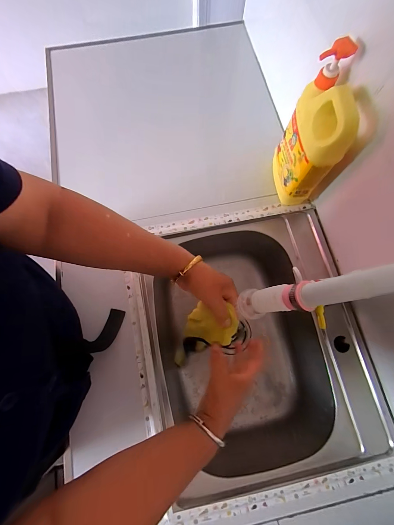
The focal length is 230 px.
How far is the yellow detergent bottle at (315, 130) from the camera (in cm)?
44.1
